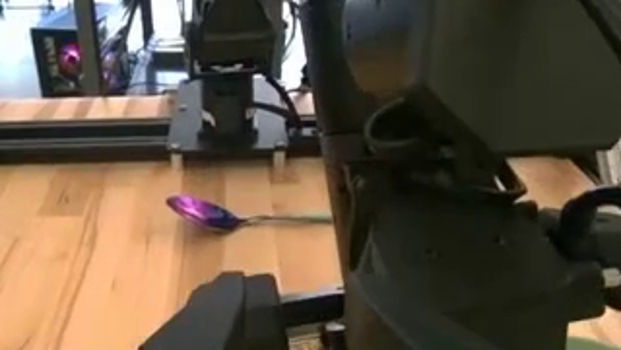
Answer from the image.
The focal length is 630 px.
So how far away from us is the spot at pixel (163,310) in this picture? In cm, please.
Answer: 46.1
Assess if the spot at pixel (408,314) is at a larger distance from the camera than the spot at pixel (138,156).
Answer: nope
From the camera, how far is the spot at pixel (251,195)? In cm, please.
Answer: 61.6
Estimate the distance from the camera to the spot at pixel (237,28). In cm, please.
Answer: 59.7
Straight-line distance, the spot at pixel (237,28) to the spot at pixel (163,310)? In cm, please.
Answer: 27.9
